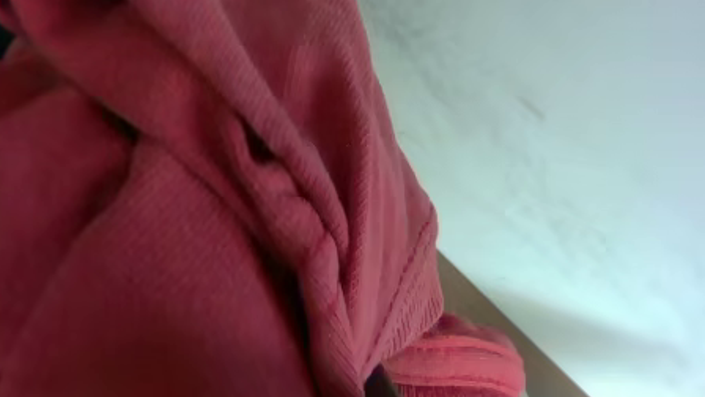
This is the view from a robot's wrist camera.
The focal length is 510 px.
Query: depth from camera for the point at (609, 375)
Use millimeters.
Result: I'd estimate 702 millimeters.
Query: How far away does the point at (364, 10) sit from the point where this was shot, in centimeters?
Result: Estimated at 41.9 centimeters.
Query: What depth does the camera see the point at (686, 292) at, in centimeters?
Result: 57.8 centimeters.
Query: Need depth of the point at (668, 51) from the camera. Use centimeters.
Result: The point at (668, 51) sits about 40.8 centimeters away.
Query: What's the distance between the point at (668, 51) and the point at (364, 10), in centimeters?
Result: Approximately 23.5 centimeters.
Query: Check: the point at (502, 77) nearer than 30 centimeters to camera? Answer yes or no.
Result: No.
